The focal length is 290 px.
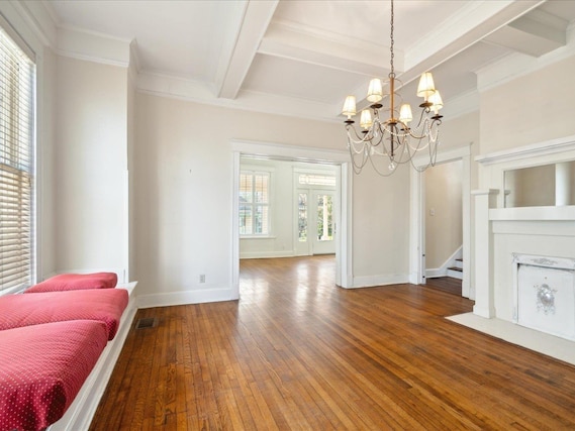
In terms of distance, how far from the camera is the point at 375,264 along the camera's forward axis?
512 cm

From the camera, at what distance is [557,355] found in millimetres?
2409

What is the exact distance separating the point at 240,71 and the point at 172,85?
1.18m

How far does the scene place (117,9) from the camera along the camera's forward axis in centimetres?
275

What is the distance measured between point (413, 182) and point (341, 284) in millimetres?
2322

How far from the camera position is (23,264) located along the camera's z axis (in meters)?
2.43

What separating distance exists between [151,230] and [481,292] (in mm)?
4277

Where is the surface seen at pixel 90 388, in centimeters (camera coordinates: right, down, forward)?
(-118, 104, 178)

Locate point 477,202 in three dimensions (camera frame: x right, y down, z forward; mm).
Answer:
(2383, -164, 3490)

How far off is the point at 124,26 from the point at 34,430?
3417mm

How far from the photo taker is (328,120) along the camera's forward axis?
15.9 feet

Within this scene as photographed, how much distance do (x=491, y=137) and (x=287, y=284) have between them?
3.86 metres

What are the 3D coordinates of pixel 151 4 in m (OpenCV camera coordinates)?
(-1.23, -1.92, 2.66)

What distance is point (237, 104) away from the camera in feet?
14.1

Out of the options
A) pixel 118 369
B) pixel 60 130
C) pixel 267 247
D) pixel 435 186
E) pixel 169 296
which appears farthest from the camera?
pixel 267 247

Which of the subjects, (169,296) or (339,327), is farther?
(169,296)

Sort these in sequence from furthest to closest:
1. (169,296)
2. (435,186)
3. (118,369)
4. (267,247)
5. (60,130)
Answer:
(267,247) > (435,186) > (169,296) > (60,130) > (118,369)

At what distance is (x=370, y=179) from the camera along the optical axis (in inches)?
199

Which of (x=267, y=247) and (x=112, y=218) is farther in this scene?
(x=267, y=247)

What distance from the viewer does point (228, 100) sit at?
424 centimetres

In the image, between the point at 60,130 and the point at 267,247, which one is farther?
the point at 267,247

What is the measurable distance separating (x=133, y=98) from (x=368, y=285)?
4527 mm

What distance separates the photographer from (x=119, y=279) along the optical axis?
3.19 meters
